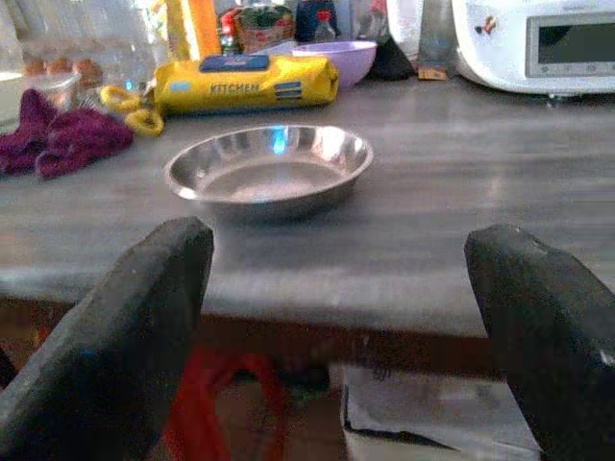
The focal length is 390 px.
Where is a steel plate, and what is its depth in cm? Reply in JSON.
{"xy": [269, 168], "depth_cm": 34.5}
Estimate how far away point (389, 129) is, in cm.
44.5
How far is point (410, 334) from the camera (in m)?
0.191
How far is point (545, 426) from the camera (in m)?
0.072
